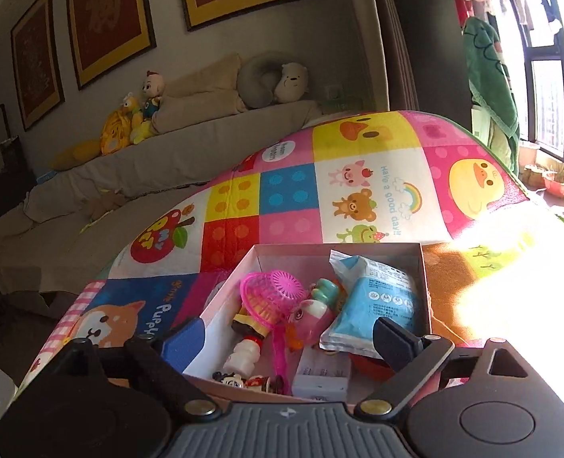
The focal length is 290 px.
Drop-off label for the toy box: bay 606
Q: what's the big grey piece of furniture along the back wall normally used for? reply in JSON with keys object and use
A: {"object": "sofa", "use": "sitting or lounging"}
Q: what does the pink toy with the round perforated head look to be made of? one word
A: Plastic
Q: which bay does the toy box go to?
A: The toy box goes to bay 606.
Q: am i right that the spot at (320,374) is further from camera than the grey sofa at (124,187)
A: Nope.
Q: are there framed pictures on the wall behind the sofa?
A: Yes, there are.
